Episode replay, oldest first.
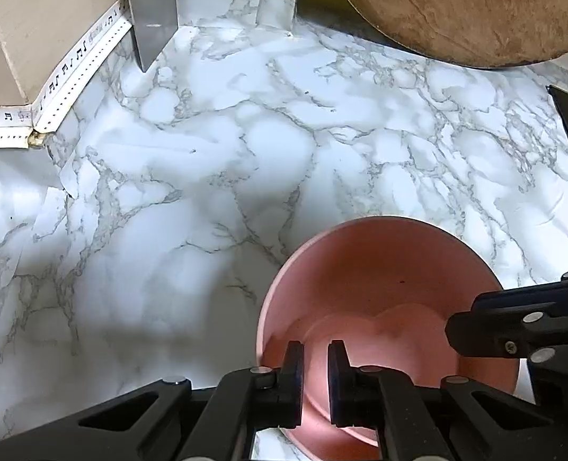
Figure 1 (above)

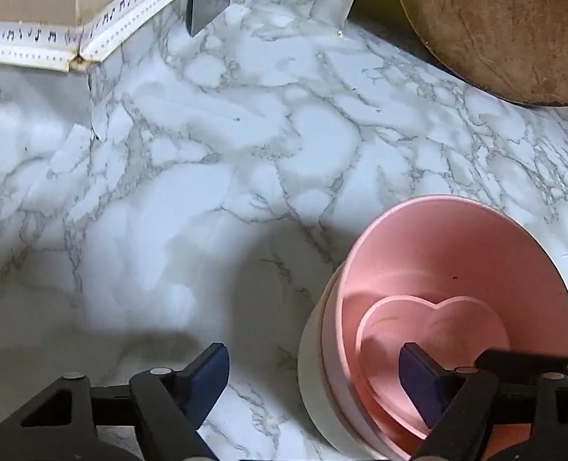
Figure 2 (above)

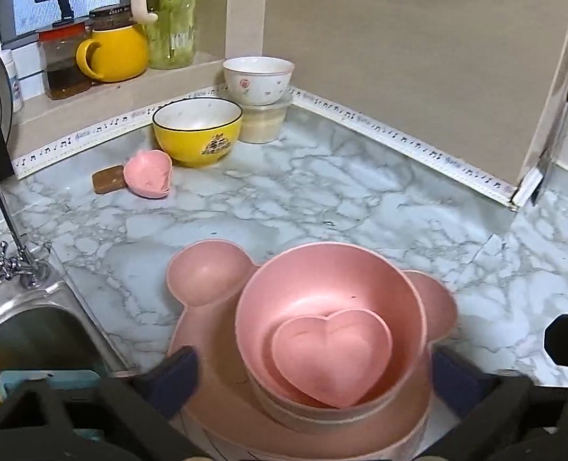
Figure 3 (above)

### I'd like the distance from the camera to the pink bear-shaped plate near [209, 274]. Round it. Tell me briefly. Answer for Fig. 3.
I'd say 34 centimetres.

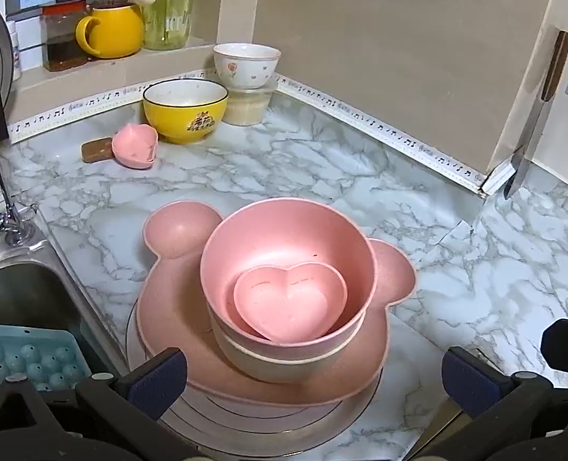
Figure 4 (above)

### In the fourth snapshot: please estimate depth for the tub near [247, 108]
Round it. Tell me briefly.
It's 65 centimetres away.

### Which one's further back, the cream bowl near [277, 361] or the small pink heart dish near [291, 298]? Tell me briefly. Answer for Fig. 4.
That's the small pink heart dish.

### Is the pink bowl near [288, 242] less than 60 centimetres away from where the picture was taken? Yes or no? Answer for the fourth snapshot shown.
Yes

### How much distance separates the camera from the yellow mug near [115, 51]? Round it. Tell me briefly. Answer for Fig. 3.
50 centimetres from the camera.

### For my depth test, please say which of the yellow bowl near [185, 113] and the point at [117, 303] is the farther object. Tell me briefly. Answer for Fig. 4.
Looks like the yellow bowl near [185, 113].

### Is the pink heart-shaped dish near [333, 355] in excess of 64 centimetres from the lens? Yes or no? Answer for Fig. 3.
No

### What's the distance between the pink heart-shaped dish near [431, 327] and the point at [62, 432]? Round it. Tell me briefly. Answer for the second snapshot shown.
Just about 15 centimetres.

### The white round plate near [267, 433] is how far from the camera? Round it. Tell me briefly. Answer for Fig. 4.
Its depth is about 25 centimetres.

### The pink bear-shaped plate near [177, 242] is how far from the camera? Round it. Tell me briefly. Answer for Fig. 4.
That's 35 centimetres.

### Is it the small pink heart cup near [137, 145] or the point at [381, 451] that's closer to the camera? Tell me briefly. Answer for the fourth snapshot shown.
The point at [381, 451] is nearer the lens.

